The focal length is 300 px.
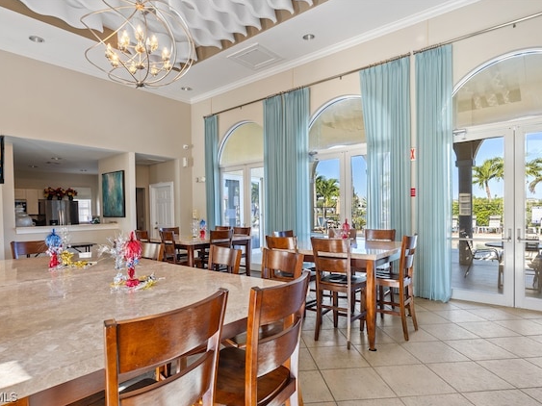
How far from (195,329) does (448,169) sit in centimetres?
416

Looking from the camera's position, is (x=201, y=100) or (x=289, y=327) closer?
(x=289, y=327)

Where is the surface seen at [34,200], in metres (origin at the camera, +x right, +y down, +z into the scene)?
(-8.07, -0.08, 9.95)

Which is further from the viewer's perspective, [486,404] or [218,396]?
[486,404]

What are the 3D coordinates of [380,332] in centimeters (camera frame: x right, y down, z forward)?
(110, 130, 309)

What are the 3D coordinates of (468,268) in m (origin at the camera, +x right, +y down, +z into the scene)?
(2.64, 0.88, 4.15)

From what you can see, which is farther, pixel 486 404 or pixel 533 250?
pixel 533 250

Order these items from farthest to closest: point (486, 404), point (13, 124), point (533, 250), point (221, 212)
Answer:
point (221, 212) > point (13, 124) > point (533, 250) > point (486, 404)

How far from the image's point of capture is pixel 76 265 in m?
2.22

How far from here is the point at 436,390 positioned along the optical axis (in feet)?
6.95

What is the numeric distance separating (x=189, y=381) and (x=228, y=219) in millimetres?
6179

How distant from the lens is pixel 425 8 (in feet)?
13.6

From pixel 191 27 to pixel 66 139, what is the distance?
10.0 ft

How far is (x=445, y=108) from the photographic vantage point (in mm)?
4069

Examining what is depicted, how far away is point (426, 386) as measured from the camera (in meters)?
2.16

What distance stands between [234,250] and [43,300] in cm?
114

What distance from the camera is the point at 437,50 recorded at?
4138 mm

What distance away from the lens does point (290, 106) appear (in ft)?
18.3

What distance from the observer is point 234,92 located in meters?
6.65

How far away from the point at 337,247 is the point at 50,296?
2149 millimetres

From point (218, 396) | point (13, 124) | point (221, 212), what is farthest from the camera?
point (221, 212)

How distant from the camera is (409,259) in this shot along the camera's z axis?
304 centimetres

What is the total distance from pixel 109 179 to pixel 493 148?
7.19 meters
